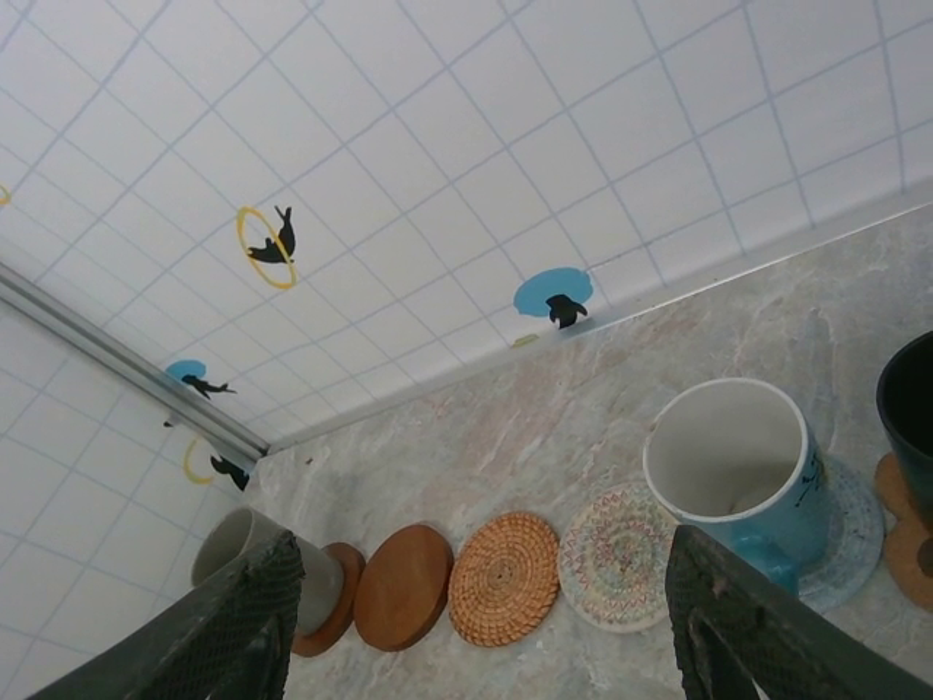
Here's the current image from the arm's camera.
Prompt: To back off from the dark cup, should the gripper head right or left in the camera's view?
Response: Left

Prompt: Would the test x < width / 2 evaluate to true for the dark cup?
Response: No

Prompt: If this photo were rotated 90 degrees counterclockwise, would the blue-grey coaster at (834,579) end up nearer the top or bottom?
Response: Top

